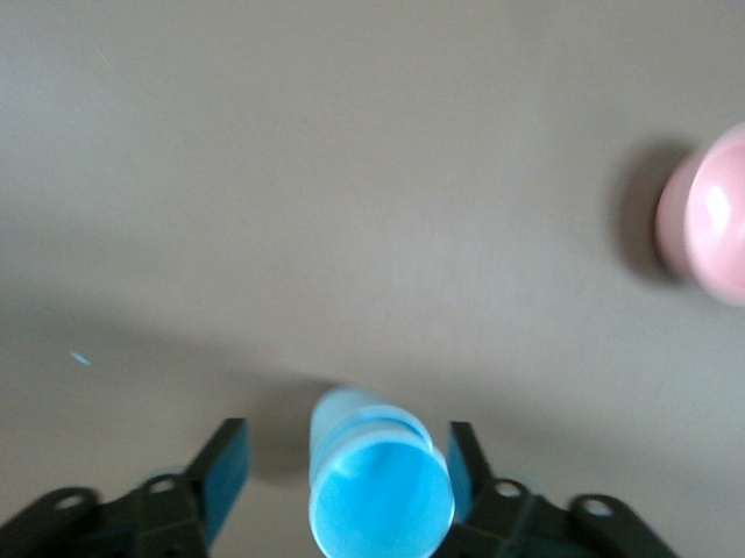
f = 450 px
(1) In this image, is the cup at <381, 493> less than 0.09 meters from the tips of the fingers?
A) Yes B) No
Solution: B
